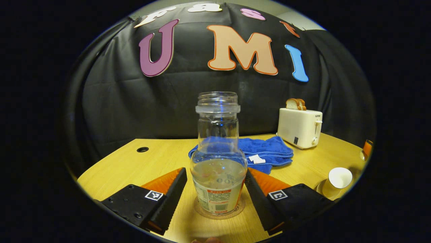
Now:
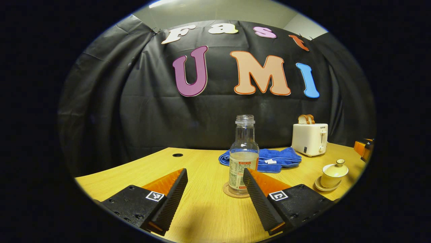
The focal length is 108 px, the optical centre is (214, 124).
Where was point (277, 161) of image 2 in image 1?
[266, 159]
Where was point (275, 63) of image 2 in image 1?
[262, 41]
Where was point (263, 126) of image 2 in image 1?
[243, 110]
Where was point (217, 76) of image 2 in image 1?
[187, 50]
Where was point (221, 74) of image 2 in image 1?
[192, 48]
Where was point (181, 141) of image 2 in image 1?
[148, 131]
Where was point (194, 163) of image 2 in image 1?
[161, 159]
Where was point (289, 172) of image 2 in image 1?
[281, 172]
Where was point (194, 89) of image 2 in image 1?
[157, 67]
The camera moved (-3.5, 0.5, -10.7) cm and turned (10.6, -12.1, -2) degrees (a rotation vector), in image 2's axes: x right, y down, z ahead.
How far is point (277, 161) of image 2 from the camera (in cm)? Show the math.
In image 1: (266, 159)
Lens distortion: too large to triangulate
Depth ≈ 31.1 cm
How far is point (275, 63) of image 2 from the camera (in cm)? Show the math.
In image 1: (262, 41)
Lens distortion: too large to triangulate
Depth ≈ 45.9 cm
